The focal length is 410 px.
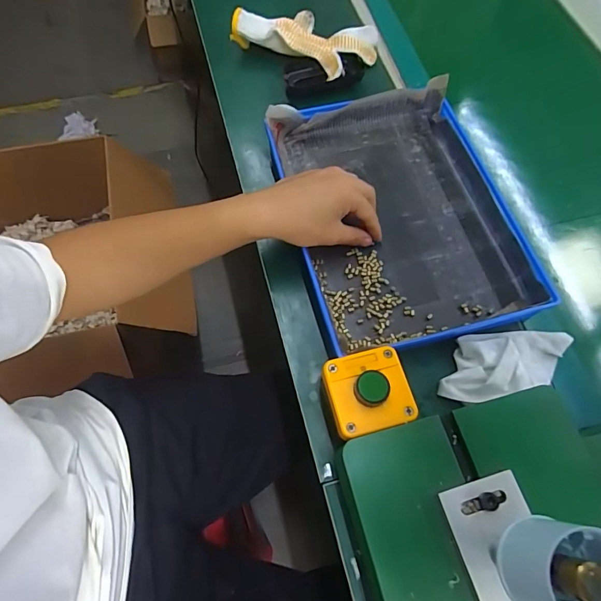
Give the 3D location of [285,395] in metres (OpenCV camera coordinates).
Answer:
(-0.021, 0.137, 0.600)

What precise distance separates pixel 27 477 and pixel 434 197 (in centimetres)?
50.6

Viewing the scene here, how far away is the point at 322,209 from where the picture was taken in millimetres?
408

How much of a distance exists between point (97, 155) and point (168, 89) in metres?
0.796

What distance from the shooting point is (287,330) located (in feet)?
1.430

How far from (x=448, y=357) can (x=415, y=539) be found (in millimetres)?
181

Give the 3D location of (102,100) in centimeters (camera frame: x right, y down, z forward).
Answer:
(-79.7, -80.6, 166.7)

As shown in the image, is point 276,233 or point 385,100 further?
point 385,100

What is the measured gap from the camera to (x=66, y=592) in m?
0.332

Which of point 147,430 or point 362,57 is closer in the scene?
point 147,430

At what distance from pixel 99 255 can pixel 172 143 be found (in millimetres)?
1333

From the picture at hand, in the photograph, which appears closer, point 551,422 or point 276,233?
point 551,422

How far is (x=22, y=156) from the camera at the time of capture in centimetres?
103.4

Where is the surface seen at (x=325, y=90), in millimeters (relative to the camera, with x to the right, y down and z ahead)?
(35, -294, 580)

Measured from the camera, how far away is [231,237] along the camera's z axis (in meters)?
0.407

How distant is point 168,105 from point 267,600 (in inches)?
64.50

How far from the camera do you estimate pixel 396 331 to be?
43.1cm

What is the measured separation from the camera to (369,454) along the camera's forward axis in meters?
0.327

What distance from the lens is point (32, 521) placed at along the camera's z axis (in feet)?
1.105

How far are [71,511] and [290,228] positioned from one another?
0.337m

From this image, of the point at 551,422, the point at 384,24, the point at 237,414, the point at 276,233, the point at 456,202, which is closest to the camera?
the point at 551,422

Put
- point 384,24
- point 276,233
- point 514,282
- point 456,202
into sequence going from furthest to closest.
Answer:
1. point 384,24
2. point 456,202
3. point 514,282
4. point 276,233

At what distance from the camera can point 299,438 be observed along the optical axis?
587 millimetres
